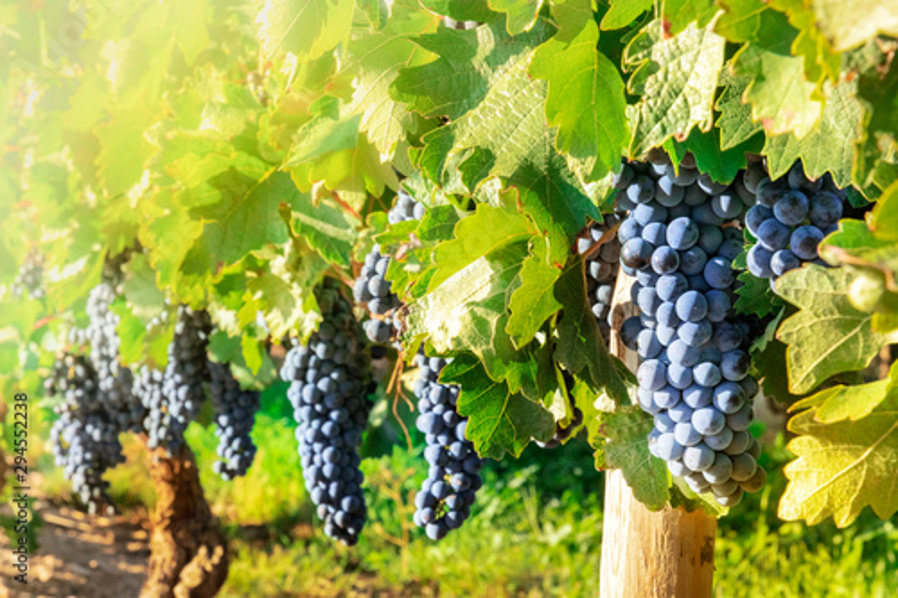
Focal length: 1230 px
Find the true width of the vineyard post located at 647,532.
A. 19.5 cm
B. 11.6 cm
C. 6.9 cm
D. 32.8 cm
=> C.
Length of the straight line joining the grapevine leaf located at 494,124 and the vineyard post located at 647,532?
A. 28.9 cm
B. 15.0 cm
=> A.
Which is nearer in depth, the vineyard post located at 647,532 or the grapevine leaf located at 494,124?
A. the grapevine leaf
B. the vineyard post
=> A.
